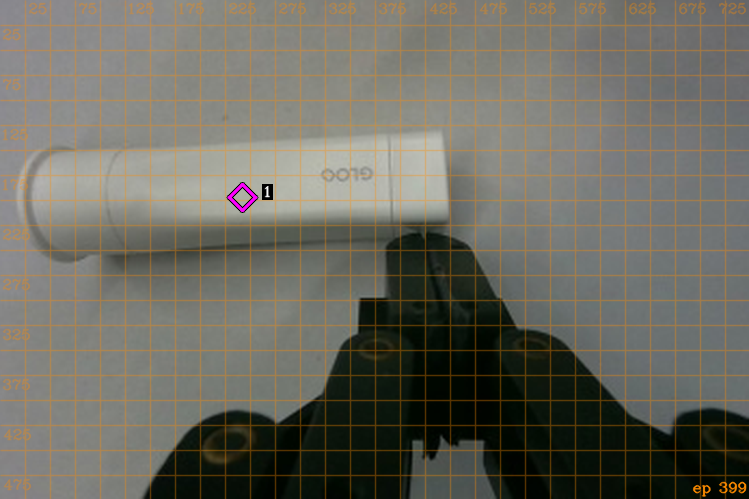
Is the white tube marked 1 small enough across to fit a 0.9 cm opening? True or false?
false
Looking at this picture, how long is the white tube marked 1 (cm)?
approximately 8.8 cm
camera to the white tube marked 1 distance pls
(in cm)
approximately 9.8 cm
